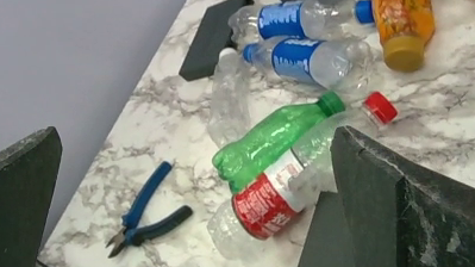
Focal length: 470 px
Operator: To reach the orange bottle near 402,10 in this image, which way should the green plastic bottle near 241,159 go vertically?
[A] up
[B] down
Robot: [A] up
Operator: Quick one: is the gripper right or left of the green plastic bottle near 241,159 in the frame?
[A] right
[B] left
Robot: [B] left
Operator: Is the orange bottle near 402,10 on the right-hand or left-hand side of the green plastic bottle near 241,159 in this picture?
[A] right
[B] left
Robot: [A] right
